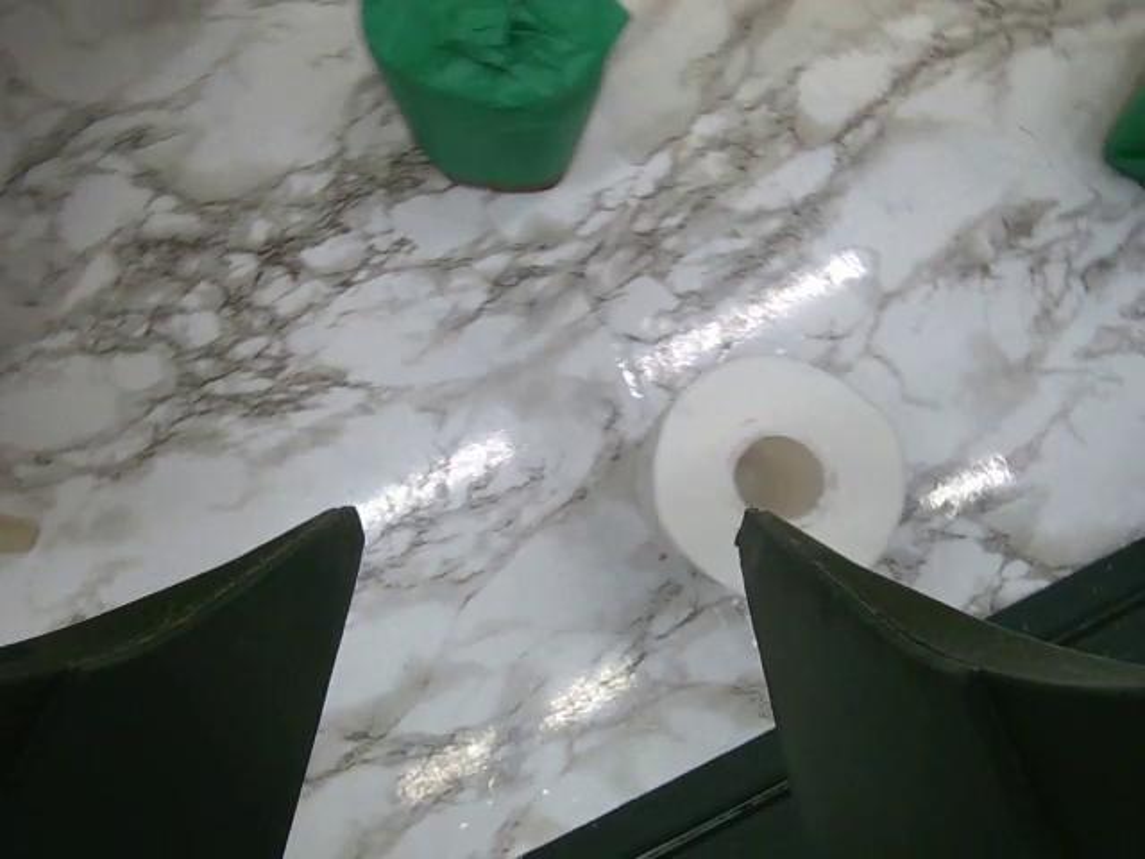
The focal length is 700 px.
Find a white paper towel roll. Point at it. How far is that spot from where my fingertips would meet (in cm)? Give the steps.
Where the fingertips would meet: pixel (547, 526), depth ≈ 14.9 cm
White paper towel roll: pixel (770, 433), depth ≈ 30.4 cm
Ahead = object depth − fingertip depth = 30.4 − 14.9 = 15.5 cm
Right of the fingertips ≈ 9.0 cm
Down from the fingertips ≈ -2.1 cm
Distance = √(ahead² + right² + down²) = √(15.5² + 9.0² + (-2.1)²) = 18.0 cm
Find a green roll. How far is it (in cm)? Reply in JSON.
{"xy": [491, 79], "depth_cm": 31.5}
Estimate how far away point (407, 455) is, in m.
0.413
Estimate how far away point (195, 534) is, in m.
0.406
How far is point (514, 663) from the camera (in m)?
0.405
